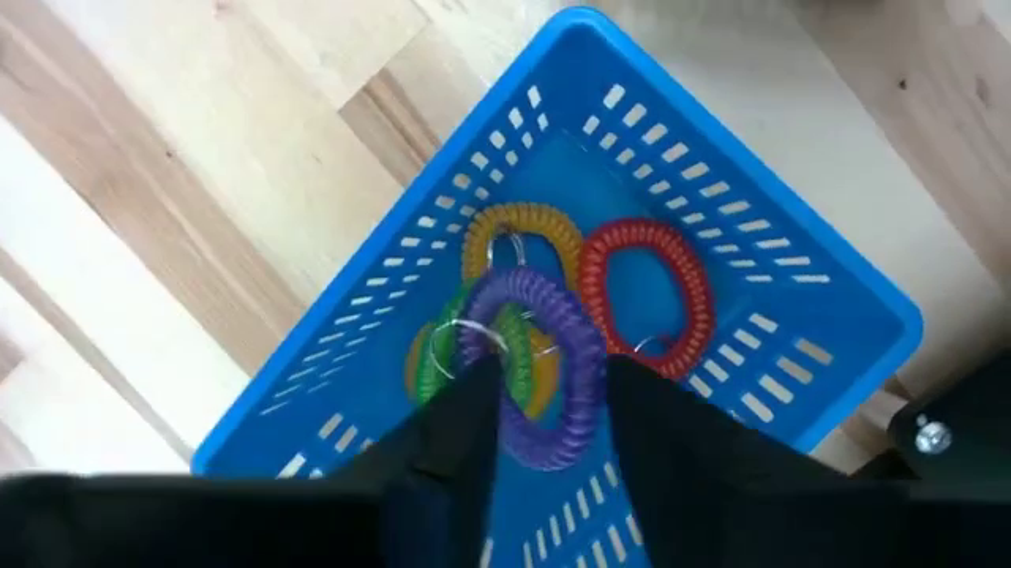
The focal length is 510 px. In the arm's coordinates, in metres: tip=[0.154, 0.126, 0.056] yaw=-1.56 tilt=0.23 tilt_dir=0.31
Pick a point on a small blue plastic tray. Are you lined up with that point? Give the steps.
Small blue plastic tray: pixel (588, 136)
Going straight down, the gripper lands at: (550, 311)
Error right in the picture ~ 0.011 m
Error up in the picture ~ 0.058 m
Picture right, in the arm's axes = (cos(yaw), sin(yaw)) = (cos(-1.56), sin(-1.56)) = (0.011, -1.000)
Picture up, in the arm's axes = (-sin(yaw), cos(yaw)) = (1.000, 0.011)
Move = error right * picture right + error up * picture up = 0.011 * (0.011, -1.000) + 0.058 * (1.000, 0.011) = (0.058, -0.010) m
Target = tip + move = (0.154, 0.126) + (0.058, -0.010) = (0.212, 0.116) m
Distance to move = sqrt(0.058**2 + (-0.010)**2) = 0.059 m
Lined up (within 0.02 m)? 0.059 >= 0.02, so no
